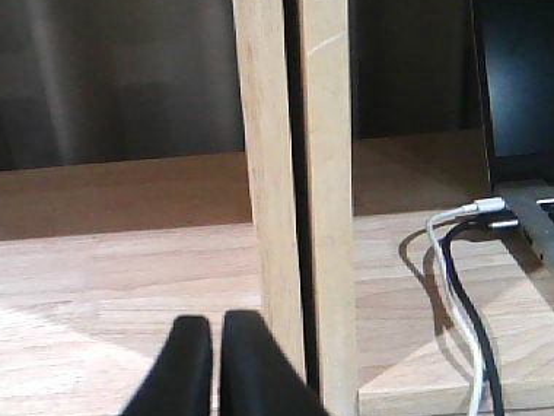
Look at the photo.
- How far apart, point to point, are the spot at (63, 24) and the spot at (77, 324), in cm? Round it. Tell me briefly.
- About 33 cm.
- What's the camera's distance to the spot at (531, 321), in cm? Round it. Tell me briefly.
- It's 39 cm away.
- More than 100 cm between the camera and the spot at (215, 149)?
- No
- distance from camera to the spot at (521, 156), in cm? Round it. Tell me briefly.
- Roughly 50 cm.
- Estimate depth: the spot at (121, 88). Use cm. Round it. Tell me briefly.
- Roughly 66 cm.
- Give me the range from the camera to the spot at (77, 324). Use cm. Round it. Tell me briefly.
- Looks like 41 cm.
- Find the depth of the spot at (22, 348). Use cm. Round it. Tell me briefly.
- 39 cm or so.
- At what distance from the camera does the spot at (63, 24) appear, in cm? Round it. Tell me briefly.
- Roughly 63 cm from the viewpoint.
